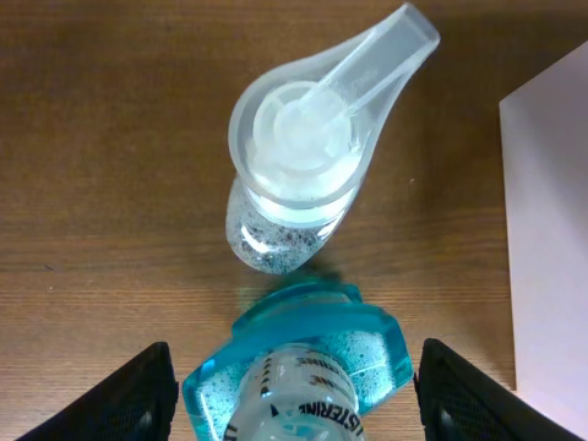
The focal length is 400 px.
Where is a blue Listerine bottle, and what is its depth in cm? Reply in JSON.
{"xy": [311, 365], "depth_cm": 10.6}
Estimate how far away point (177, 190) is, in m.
0.26
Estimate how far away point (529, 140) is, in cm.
22.4
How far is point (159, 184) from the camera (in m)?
0.26
